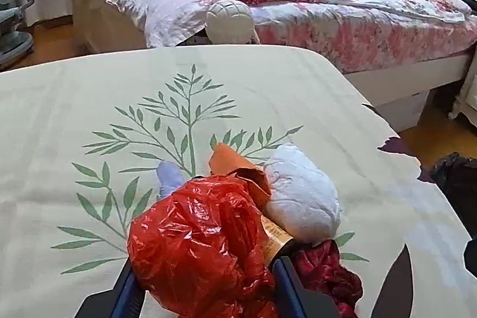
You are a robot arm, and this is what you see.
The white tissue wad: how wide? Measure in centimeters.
5.4 centimetres

